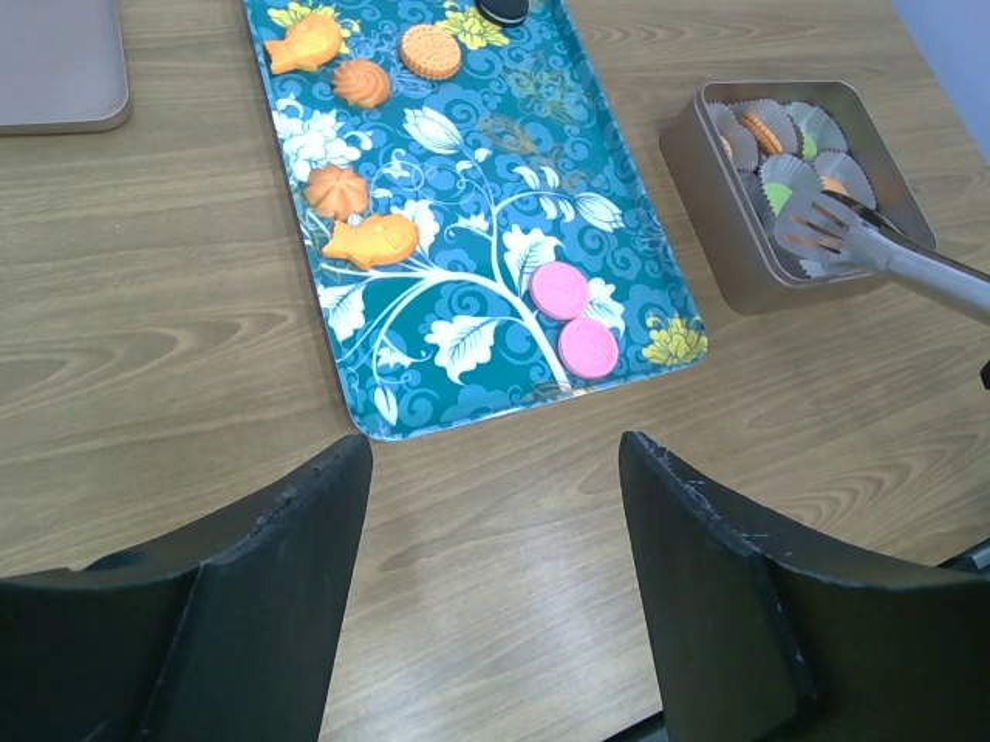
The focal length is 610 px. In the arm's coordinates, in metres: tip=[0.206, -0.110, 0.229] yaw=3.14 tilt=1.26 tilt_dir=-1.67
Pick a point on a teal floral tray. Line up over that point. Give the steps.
Teal floral tray: at (506, 161)
Spot straight below the gripper: (391, 537)
Offset right in the image ≈ 0.070 m
Offset up in the image ≈ 0.277 m
Image right, in the arm's axes = (cos(yaw), sin(yaw)) = (cos(3.14), sin(3.14)) = (-1.000, 0.002)
Image up, in the arm's axes = (-sin(yaw), cos(yaw)) = (-0.002, -1.000)
Move = offset right × image right + offset up × image up = 0.070 × (-1.000, 0.002) + 0.277 × (-0.002, -1.000) = (-0.071, -0.277) m
Target = tip + move = (0.206, -0.110) + (-0.071, -0.277) = (0.135, -0.387) m
Length of the move = √((-0.071)² + (-0.277)²) = 0.286 m
Lined up to begin with (within 0.02 m)? 0.286 ≥ 0.02, so no
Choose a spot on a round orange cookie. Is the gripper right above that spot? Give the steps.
Round orange cookie: at (430, 53)
Spot straight below the gripper: (391, 537)
Offset right in the image ≈ 0.006 m
Offset up in the image ≈ 0.354 m
Image right, in the arm's axes = (cos(yaw), sin(yaw)) = (cos(3.14), sin(3.14)) = (-1.000, 0.002)
Image up, in the arm's axes = (-sin(yaw), cos(yaw)) = (-0.002, -1.000)
Move = offset right × image right + offset up × image up = 0.006 × (-1.000, 0.002) + 0.354 × (-0.002, -1.000) = (-0.007, -0.354) m
Target = tip + move = (0.206, -0.110) + (-0.007, -0.354) = (0.199, -0.464) m
Length of the move = √((-0.007)² + (-0.354)²) = 0.354 m
Lined up (within 0.02 m)? 0.354 ≥ 0.02, so no
